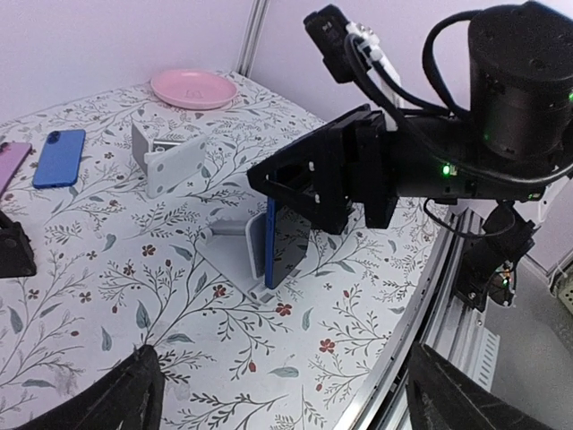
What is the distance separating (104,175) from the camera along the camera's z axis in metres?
0.39

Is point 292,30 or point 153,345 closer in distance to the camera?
point 153,345

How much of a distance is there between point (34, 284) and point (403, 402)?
419mm

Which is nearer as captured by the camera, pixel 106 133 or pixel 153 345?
pixel 153 345

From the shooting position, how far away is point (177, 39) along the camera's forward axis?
629mm

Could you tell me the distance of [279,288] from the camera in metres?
0.35

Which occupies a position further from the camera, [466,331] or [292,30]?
[292,30]

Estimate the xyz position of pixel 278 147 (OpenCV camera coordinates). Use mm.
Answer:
(-9, -121, 574)

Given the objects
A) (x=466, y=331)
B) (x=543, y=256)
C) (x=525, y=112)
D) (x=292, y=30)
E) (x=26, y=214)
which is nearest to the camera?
(x=525, y=112)

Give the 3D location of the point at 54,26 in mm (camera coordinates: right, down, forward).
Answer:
(-419, -336, 378)

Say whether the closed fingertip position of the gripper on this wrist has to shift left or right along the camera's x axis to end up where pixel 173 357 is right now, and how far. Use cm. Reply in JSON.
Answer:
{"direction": "left", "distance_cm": 10.4}

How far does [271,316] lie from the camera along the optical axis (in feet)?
1.04

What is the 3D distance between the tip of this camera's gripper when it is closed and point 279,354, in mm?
213

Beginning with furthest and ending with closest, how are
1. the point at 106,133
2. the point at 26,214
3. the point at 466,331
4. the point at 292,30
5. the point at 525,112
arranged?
the point at 292,30, the point at 106,133, the point at 466,331, the point at 26,214, the point at 525,112

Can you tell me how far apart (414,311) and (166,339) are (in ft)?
1.02

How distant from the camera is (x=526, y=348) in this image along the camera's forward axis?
0.36 metres

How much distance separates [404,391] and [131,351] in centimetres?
28.7

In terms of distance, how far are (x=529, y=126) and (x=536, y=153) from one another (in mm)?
22

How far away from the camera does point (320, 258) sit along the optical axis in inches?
15.64

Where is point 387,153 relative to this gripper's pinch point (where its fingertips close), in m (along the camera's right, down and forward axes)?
(0.062, -0.086, 0.080)

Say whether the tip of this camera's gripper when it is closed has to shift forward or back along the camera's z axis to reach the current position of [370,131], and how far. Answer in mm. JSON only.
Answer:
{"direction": "forward", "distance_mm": 65}

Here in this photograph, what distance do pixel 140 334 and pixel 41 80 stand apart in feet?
1.71

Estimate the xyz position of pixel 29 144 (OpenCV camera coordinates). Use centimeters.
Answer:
(-41.9, -10.9, 37.5)

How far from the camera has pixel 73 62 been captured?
1.505 feet

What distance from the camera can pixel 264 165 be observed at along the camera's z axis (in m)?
0.21

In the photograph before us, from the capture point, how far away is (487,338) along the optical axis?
0.36 m

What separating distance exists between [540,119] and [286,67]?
0.79 m
